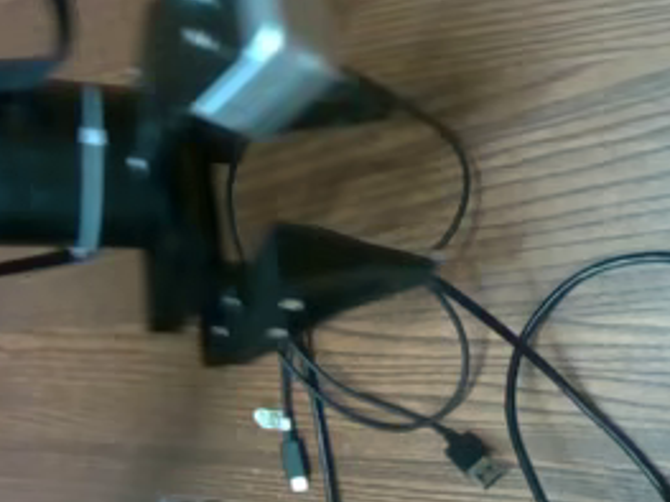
lens-to-surface at (345, 210) distance = 45 cm
lens-to-surface at (77, 304) distance = 56 cm
lens-to-surface at (378, 266) distance = 31 cm
